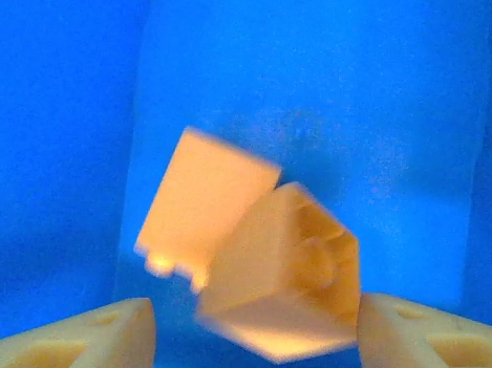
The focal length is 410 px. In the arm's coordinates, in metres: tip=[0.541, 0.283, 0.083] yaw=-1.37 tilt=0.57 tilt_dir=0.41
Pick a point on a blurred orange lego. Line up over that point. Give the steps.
Blurred orange lego: at (282, 276)
Spot straight below the gripper: (256, 315)
Offset right in the picture ≈ 0.006 m
Offset up in the picture ≈ 0.010 m
Picture right, in the arm's axes = (cos(yaw), sin(yaw)) = (cos(-1.37), sin(-1.37)) = (0.199, -0.980)
Picture up, in the arm's axes = (-sin(yaw), cos(yaw)) = (0.980, 0.199)
Move = offset right × picture right + offset up × picture up = 0.006 × (0.199, -0.980) + 0.010 × (0.980, 0.199) = (0.011, -0.004) m
Target = tip + move = (0.541, 0.283) + (0.011, -0.004) = (0.552, 0.279) m
Length of the move = √(0.011² + (-0.004)²) = 0.012 m
Lined up before the move (within 0.02 m)? 0.012 < 0.02, so yes
